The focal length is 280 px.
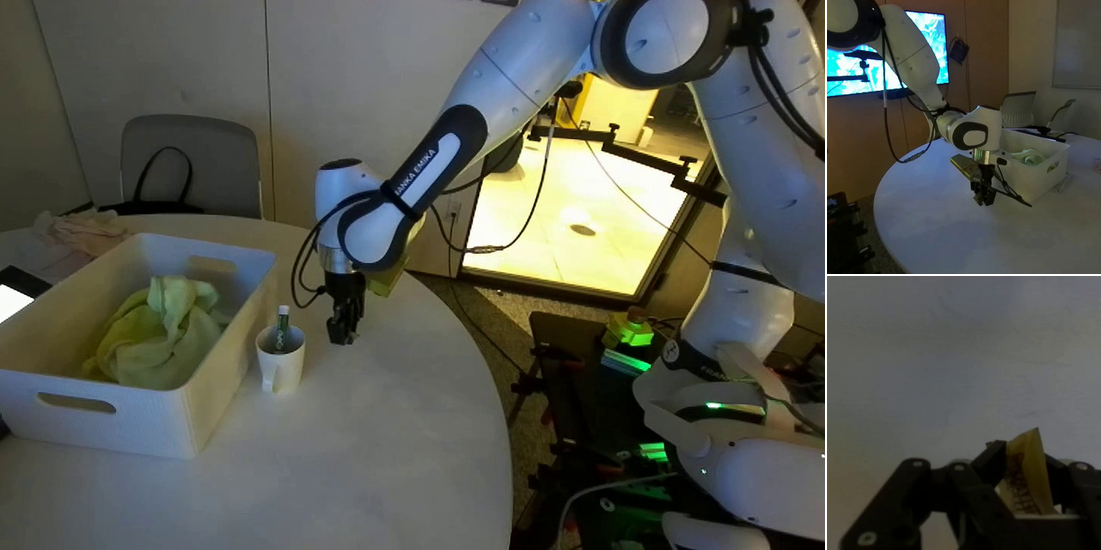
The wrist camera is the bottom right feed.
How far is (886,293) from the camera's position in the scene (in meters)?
0.18

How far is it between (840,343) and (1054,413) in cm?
15.7

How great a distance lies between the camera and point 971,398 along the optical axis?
0.653 feet

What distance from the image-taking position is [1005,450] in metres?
0.15

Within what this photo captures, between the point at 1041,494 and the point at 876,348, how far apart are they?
13.8 centimetres

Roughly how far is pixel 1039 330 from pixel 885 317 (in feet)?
0.34

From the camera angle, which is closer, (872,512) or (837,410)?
(872,512)

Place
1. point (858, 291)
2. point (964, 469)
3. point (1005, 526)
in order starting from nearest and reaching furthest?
point (1005, 526) < point (964, 469) < point (858, 291)

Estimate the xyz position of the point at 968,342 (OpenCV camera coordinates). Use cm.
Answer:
(0.3, -4.8, 19.1)

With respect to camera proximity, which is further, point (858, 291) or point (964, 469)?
point (858, 291)

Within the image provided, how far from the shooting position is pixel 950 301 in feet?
0.61

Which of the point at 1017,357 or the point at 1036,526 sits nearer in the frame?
the point at 1036,526

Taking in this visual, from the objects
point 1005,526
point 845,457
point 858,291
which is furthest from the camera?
point 845,457

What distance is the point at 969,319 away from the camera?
18.8 cm

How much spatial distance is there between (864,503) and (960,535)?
125mm

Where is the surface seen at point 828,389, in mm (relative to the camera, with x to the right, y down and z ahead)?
(-94, -16, 192)

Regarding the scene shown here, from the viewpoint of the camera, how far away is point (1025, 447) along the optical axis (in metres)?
0.14

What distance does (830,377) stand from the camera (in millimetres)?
190

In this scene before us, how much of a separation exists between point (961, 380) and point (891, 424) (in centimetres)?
6.0

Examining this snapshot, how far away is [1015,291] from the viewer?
0.19 meters

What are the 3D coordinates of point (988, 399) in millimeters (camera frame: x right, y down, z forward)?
(17, -10, 200)

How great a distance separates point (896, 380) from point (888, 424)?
3.2 cm

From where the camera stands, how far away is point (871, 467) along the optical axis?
0.674 feet
